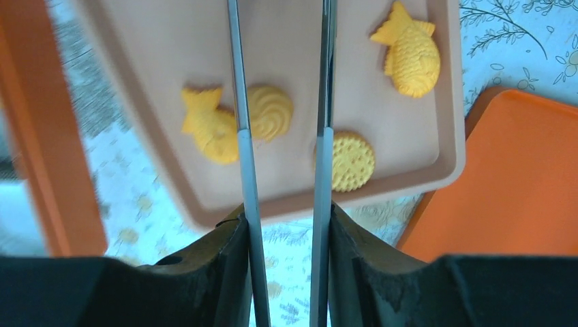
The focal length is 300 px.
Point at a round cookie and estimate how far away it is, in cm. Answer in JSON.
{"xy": [354, 156], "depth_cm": 22.5}
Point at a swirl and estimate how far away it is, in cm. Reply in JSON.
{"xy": [270, 101], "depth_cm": 21.0}
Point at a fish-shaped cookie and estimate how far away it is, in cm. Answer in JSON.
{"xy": [404, 33], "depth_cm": 19.2}
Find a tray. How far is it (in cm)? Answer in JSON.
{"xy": [159, 39], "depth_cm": 20.2}
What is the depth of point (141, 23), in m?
0.198
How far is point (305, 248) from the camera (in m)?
0.297
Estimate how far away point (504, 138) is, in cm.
25.2
